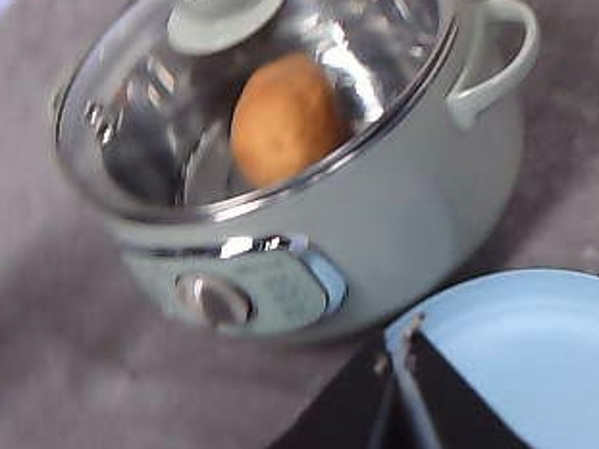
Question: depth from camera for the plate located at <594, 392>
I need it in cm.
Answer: 40.8 centimetres

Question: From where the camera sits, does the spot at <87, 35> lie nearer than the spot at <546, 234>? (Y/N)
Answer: N

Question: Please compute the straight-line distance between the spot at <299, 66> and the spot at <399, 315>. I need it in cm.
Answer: 15.6 centimetres

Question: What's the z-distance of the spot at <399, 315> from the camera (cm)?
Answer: 47.1 centimetres

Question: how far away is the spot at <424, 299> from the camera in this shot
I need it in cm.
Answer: 46.5 centimetres

